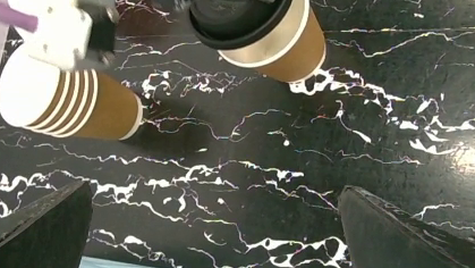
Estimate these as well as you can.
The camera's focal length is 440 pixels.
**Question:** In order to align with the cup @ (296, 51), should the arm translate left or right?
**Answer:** Right

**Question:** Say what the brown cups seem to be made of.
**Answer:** The brown cups seem to be made of paper or cardboard.

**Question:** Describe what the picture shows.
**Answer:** A gripper's two dark fingers reach over a black surface with white marble-like veins, where there is a stack of brown paper cups on the left and a brown cup with a black top at the upper middle.

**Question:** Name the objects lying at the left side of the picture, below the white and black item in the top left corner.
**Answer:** a stack of brown paper cups

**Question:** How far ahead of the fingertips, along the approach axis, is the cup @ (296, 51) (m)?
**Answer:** 0.208m

